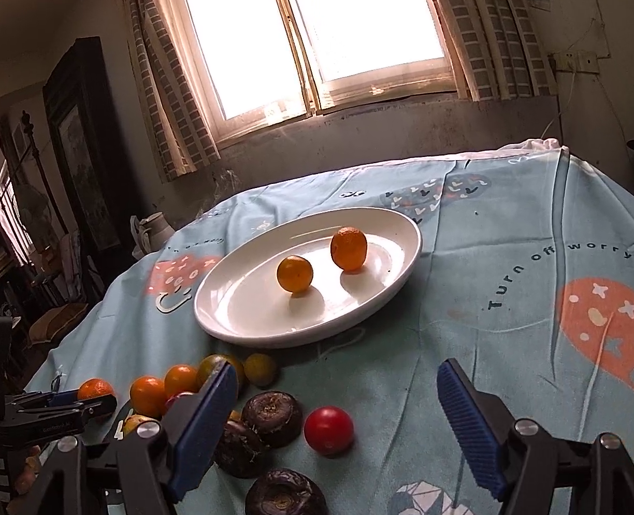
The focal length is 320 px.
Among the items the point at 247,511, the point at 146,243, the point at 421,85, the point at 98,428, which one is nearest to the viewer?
the point at 247,511

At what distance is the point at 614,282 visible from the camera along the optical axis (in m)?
0.176

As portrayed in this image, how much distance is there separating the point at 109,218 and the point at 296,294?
165.9cm

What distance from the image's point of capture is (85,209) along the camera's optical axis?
1.560 meters

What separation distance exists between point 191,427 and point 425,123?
46.47 inches

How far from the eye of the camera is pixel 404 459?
5.75 inches

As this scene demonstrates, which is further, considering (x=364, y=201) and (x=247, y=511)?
(x=364, y=201)

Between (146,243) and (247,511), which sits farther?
(146,243)

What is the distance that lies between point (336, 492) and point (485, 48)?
103.5 cm

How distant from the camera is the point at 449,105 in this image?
0.970 meters

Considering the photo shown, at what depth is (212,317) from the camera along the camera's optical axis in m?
0.311

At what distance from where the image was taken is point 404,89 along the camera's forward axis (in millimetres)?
992

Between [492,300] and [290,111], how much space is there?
113.5 cm

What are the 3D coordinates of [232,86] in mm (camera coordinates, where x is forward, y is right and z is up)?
(1270, -393, 781)

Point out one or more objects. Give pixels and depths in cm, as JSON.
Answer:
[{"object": "dark chestnuts", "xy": [271, 417], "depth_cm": 18.7}]

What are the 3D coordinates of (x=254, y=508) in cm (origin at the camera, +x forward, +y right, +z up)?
(12.8, -3.6, -13.2)

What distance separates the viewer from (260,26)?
103.9 cm

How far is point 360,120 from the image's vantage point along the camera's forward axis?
1112 mm
